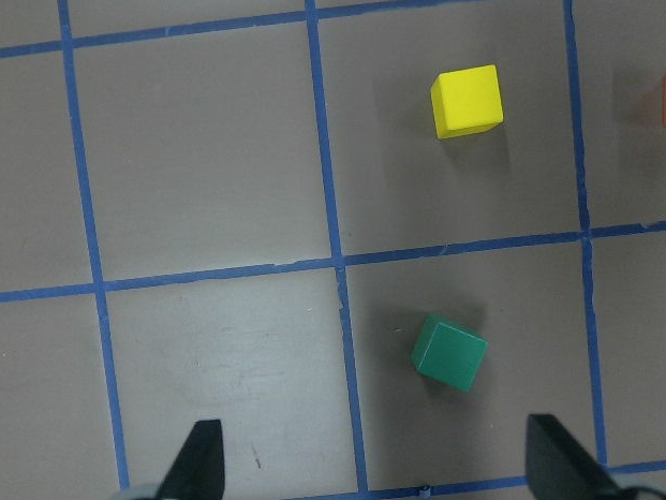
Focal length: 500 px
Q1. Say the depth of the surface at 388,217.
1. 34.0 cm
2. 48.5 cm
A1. 2

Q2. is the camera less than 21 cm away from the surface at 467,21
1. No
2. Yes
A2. 1

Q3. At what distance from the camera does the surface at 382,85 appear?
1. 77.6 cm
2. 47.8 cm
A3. 2

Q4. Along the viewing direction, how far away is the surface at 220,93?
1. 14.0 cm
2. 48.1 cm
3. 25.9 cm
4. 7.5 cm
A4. 2

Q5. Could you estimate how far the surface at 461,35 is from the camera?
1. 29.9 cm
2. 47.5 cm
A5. 2

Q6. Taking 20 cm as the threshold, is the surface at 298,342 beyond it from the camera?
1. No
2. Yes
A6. 2

